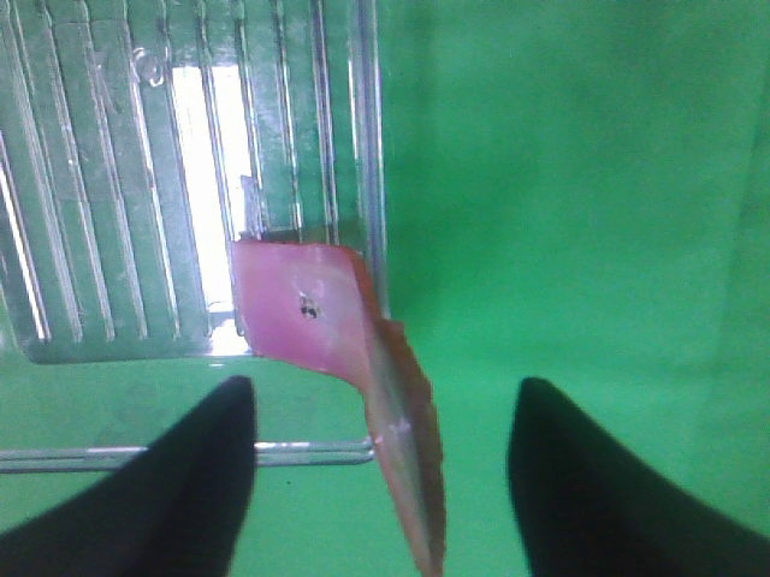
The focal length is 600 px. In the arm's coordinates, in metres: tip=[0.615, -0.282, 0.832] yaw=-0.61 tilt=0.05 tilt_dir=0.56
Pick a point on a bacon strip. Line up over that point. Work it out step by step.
Bacon strip: pixel (326, 317)
Where the gripper would land: (376, 287)
Gap right in the picture ≈ -0.016 m
Gap up in the picture ≈ -0.005 m
Picture right, in the arm's axes = (cos(yaw), sin(yaw)) = (cos(-0.61), sin(-0.61)) = (0.820, -0.573)
Picture up, in the arm's axes = (-sin(yaw), cos(yaw)) = (0.573, 0.820)
Move = gap right × picture right + gap up × picture up = -0.016 × (0.820, -0.573) + (-0.005) × (0.573, 0.820) = (-0.016, 0.005) m
Goal = tip + move = (0.615, -0.282) + (-0.016, 0.005) = (0.599, -0.277) m
Distance to move = √((-0.016)² + 0.005²) = 0.017 m
Lined up before the move (within 0.02 m)? 0.017 < 0.02, so yes
